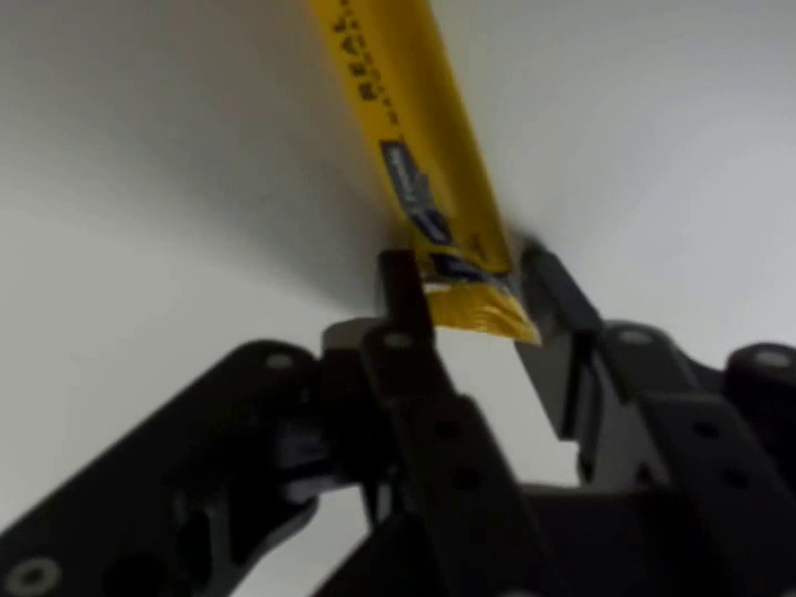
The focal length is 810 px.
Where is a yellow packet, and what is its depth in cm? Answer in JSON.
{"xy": [393, 63], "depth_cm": 13.7}
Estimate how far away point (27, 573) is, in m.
0.08
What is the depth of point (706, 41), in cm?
15.0
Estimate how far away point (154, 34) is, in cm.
15.5
